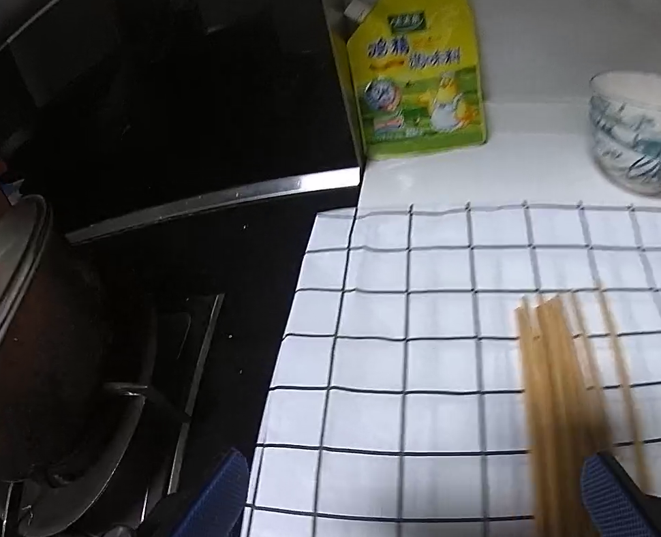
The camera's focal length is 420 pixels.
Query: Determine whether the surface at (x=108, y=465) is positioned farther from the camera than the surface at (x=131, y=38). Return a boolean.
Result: False
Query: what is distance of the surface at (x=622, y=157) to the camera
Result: 29.1 cm.
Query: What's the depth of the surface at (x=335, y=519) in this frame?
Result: 20.2 cm.
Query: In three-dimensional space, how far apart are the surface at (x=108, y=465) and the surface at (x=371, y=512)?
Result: 16.8 cm.
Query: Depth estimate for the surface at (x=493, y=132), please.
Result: 42.6 cm.
